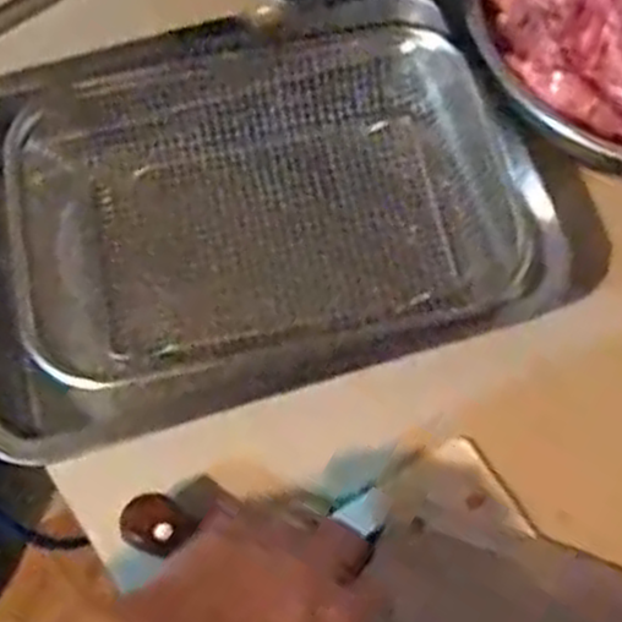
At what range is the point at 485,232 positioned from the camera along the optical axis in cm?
62.5

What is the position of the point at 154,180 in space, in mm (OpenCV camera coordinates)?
(-104, -87, 652)

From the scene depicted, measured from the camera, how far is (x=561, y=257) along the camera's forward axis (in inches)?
22.29

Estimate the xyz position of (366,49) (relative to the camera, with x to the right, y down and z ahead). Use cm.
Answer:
(3.8, -17.7, 66.4)

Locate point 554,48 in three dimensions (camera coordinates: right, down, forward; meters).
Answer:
(0.139, -0.150, 0.558)

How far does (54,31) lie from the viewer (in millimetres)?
734

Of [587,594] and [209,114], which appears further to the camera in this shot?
[209,114]

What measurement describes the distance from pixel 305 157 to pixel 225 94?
2.68 inches

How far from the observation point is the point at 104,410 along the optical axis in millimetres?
534

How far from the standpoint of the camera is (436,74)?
2.136 feet

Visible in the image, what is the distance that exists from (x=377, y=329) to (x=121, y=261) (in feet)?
0.608

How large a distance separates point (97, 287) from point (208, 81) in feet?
0.521

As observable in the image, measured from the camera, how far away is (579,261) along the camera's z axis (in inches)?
23.56

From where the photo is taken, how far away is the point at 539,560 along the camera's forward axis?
53.6 cm

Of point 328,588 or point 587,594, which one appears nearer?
point 328,588

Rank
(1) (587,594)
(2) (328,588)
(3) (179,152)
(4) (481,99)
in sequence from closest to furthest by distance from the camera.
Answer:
(2) (328,588)
(1) (587,594)
(4) (481,99)
(3) (179,152)

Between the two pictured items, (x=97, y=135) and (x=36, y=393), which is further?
(x=97, y=135)

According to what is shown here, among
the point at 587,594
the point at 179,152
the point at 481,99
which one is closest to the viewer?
the point at 587,594

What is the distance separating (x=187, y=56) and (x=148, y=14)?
4.70 inches

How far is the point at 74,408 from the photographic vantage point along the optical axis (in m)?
0.534

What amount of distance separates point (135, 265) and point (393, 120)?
0.198m

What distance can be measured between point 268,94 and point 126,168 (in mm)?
109

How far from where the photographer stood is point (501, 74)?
562mm
